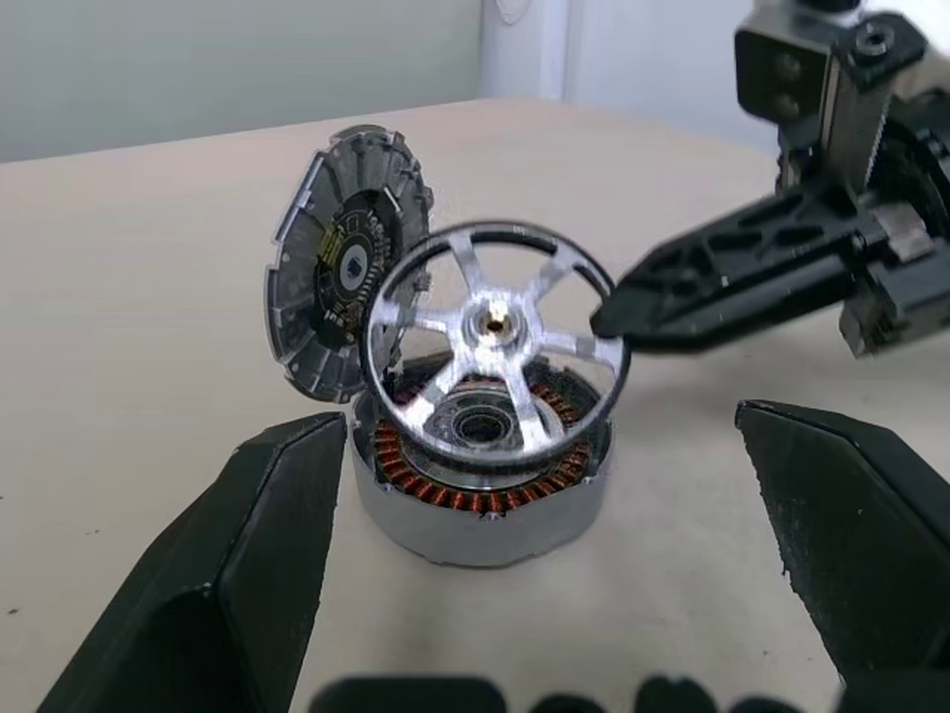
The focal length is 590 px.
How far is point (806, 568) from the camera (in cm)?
8.3
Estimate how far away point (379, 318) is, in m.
0.16
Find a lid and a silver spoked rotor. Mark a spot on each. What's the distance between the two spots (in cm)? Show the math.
Lid: pixel (358, 214), depth ≈ 15.8 cm
Silver spoked rotor: pixel (496, 333), depth ≈ 16.5 cm
Gap in the image plane ≈ 4.9 cm
Depth gap = 16.5 - 15.8 = 0.7 cm
Total distance = sqrt(gap in the image plane^2 + depth gap^2) = sqrt(4.9^2 + 0.7^2) = 4.9 cm
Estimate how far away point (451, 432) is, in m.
0.17
